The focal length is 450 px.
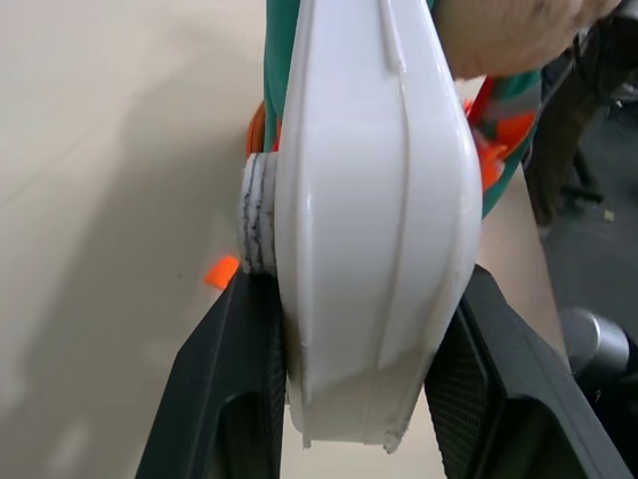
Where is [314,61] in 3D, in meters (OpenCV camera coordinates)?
(-0.001, -0.026, 0.066)

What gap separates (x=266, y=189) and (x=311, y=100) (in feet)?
0.051

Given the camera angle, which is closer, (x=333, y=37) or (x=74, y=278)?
(x=333, y=37)

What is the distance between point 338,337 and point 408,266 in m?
0.015

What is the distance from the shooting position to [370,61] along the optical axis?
0.216 ft

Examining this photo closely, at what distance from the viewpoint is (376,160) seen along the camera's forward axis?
0.188 feet

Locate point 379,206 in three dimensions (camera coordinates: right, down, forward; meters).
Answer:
(0.008, -0.004, 0.057)

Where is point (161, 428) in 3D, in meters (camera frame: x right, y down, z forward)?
(-0.020, 0.024, 0.057)

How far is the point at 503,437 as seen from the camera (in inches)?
2.32

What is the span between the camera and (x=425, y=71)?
0.214 ft

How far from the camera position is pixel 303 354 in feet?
0.223

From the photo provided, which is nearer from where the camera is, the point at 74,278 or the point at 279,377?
the point at 279,377

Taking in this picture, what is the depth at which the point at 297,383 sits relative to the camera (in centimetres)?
7.5

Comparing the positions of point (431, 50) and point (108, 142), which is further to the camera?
point (108, 142)

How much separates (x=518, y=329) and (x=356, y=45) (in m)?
0.048

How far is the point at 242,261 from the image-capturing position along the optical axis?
73 mm

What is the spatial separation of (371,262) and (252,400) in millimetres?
23

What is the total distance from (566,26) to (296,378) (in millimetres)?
180

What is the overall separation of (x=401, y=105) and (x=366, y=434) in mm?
63

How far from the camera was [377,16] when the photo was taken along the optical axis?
2.85 inches

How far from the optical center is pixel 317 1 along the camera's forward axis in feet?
0.241
